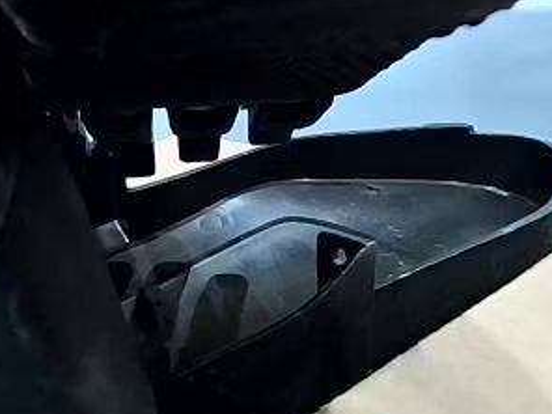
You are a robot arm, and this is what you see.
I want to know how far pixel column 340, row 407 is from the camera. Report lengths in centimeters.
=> 9.1 cm
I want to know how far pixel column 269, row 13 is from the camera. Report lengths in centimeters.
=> 6.0 cm
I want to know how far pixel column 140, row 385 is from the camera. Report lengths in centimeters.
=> 6.6 cm
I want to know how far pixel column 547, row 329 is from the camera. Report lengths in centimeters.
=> 11.1 cm
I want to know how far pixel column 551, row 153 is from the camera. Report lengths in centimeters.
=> 21.2 cm
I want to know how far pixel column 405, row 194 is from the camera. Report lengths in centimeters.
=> 23.3 cm
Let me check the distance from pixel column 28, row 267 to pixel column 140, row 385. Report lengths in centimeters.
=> 2.3 cm
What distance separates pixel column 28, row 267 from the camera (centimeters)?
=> 5.1 cm
